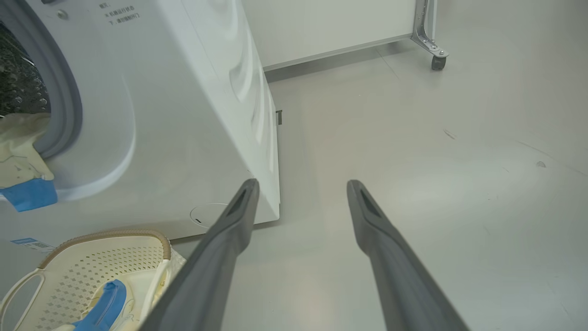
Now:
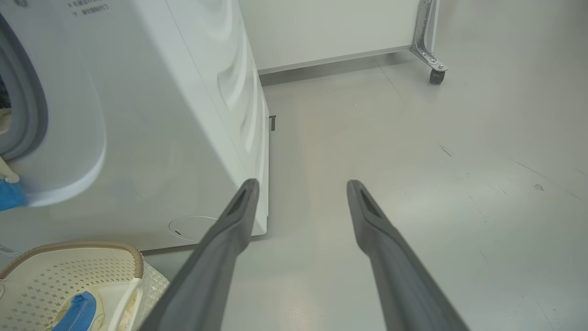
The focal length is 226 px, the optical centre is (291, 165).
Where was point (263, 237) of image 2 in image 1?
[276, 224]
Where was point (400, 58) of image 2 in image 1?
[401, 47]
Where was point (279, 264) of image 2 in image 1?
[293, 247]
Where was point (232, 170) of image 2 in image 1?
[247, 158]
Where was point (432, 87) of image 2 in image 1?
[435, 73]
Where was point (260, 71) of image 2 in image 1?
[265, 68]
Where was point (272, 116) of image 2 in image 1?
[278, 111]
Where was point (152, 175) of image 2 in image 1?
[176, 166]
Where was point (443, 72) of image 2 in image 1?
[444, 58]
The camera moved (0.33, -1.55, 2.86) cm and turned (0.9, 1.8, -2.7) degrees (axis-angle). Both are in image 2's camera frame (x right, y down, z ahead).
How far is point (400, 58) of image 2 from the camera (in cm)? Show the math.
Match in image 1: (401, 47)
Lens distortion: small
Corrected for the turn = (401, 47) rotated by (-0.9, -1.8, 2.7) degrees = (397, 58)
Shift in x = 397 − 400 = -3 px, too small to triangulate
Depth ≈ 95.5 cm
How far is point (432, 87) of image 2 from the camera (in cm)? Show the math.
Match in image 1: (435, 73)
Lens distortion: small
Corrected for the turn = (435, 73) rotated by (-0.9, -1.8, 2.7) degrees = (428, 85)
Shift in x = 428 − 432 = -4 px, too small to triangulate
Depth ≈ 78.2 cm
